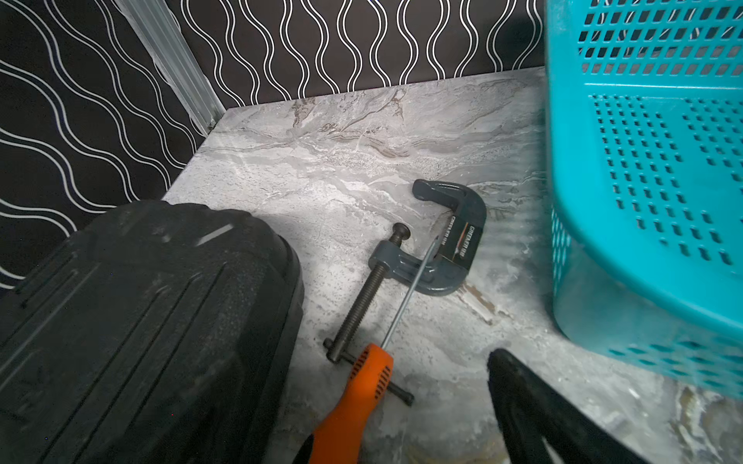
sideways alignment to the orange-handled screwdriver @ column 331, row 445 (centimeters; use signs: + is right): -1.5
